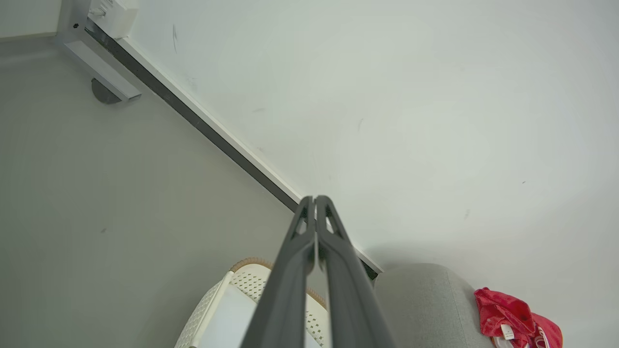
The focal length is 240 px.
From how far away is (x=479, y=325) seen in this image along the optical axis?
543mm

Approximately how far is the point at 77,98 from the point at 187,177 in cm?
28.6

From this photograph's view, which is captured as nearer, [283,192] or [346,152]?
[346,152]

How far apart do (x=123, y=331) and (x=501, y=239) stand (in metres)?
0.98

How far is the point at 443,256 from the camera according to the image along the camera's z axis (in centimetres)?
81.6

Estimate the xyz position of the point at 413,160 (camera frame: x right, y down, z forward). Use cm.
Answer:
(28.1, -6.4, 63.9)

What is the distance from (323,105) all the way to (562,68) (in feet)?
1.67

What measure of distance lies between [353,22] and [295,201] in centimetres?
51.4

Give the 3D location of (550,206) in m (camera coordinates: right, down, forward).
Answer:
(0.673, 0.063, 0.631)

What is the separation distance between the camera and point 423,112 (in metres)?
0.56

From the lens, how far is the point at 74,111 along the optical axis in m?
0.48

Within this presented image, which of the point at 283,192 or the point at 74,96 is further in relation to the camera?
the point at 283,192

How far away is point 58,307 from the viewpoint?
0.33 m

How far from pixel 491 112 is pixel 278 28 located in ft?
1.72

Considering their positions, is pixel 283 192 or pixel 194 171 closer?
pixel 194 171

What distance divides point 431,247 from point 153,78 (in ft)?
3.29

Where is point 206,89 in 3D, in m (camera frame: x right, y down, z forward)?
(-0.283, -0.259, 0.637)

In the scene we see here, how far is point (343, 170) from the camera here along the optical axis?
27.54 inches

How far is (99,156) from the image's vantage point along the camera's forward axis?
0.48 metres

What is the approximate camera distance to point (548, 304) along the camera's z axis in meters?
0.85

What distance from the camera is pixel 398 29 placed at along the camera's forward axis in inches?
18.91
